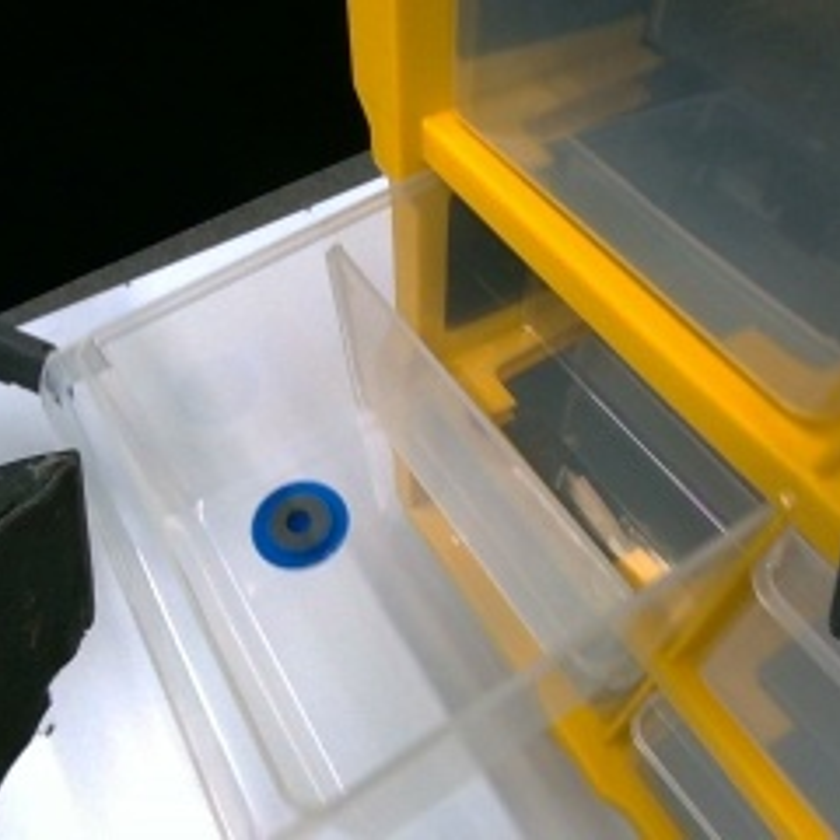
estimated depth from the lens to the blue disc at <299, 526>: 0.225 m
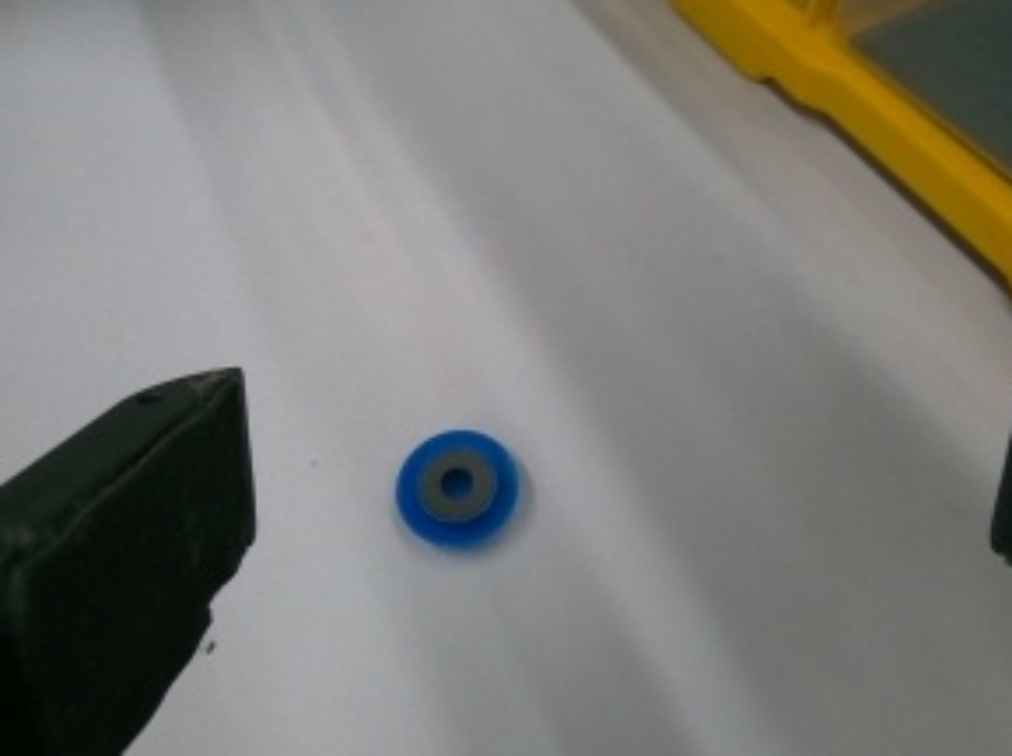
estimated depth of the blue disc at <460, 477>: 0.184 m
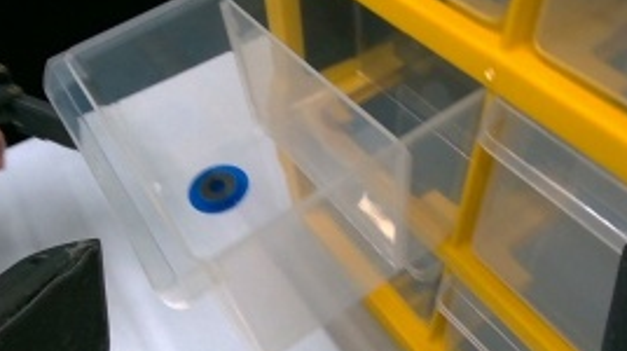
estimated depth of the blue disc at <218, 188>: 0.239 m
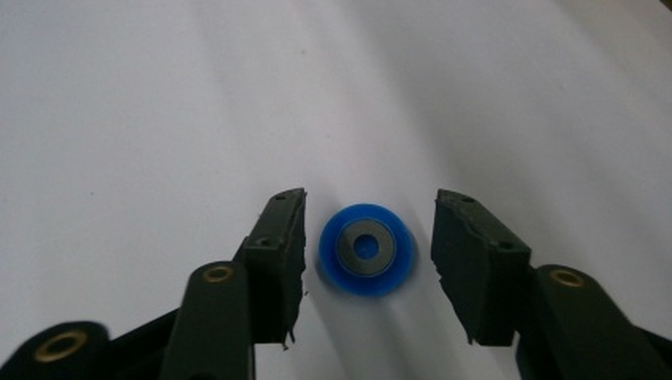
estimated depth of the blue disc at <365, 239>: 0.111 m
